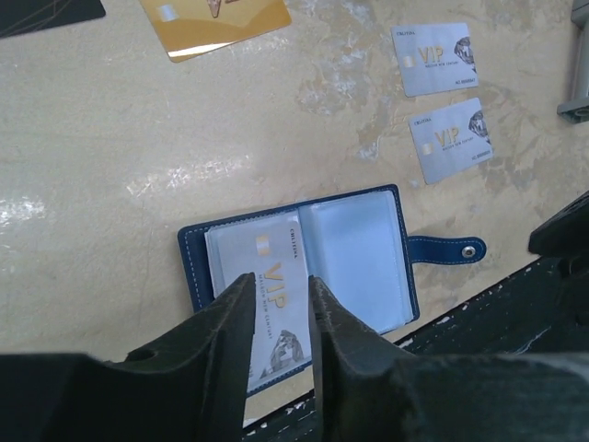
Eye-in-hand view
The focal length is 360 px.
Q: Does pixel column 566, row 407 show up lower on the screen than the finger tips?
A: Yes.
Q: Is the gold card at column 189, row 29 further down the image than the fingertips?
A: No.
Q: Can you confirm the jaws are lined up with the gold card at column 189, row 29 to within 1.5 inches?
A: no
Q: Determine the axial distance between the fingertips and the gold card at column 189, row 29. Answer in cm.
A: 13.9 centimetres from the fingertips.
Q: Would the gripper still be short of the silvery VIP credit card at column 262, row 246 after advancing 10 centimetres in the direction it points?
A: no
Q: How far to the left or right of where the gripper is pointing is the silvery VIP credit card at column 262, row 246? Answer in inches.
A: 0.5 inches left or so.
